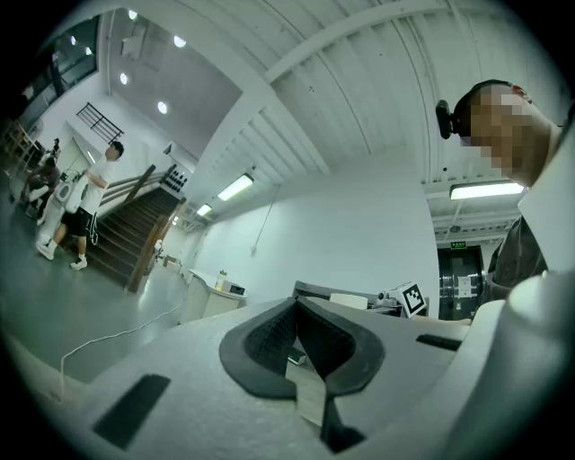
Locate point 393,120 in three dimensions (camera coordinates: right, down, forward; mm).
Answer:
(1045, -1108, 951)

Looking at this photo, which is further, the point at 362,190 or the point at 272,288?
the point at 272,288

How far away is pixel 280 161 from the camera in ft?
6.31

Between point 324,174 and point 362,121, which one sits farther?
point 324,174

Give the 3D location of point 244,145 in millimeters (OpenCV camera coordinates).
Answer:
(-692, -1264, 1799)

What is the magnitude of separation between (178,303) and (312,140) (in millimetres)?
5072

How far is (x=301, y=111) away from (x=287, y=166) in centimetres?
84.9

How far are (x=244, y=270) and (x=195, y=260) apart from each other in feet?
10.60

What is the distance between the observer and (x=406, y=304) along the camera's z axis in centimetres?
21.3

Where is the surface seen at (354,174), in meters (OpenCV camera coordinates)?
(0.714, -0.620, 1.386)

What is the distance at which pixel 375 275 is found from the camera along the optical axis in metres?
0.82

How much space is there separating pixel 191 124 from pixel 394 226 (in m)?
6.79

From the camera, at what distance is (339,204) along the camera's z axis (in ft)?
4.35

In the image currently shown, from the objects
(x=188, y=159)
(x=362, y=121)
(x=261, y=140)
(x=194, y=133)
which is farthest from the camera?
(x=188, y=159)

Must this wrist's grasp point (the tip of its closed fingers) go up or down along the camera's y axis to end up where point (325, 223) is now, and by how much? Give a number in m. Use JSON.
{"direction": "up", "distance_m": 0.118}

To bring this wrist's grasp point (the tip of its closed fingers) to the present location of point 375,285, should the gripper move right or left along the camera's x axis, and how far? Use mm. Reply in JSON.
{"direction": "right", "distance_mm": 560}

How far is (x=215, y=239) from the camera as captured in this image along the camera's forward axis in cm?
335.6

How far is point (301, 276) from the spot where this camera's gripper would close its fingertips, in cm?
115.7

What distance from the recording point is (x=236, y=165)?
2.21 metres

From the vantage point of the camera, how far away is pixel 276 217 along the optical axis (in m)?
1.93

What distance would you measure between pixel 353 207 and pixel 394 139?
966 millimetres

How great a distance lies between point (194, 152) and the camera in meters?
5.08

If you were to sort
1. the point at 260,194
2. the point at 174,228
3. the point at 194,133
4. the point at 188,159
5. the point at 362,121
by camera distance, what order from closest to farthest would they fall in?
1. the point at 362,121
2. the point at 260,194
3. the point at 194,133
4. the point at 188,159
5. the point at 174,228

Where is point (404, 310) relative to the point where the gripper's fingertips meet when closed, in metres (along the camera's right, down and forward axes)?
(0.231, 0.116, 0.100)

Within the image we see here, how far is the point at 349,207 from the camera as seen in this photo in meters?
1.23

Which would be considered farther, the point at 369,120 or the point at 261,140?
the point at 261,140

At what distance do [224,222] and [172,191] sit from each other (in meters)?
4.47
